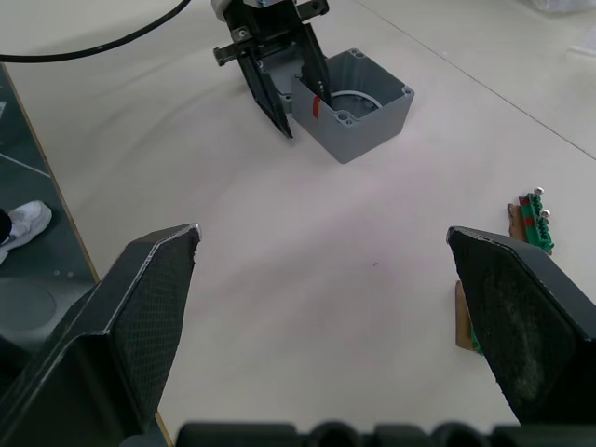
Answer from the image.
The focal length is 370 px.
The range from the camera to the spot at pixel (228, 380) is 8 inches.
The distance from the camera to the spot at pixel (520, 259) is 3 inches.
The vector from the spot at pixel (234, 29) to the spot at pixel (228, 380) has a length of 10 inches.
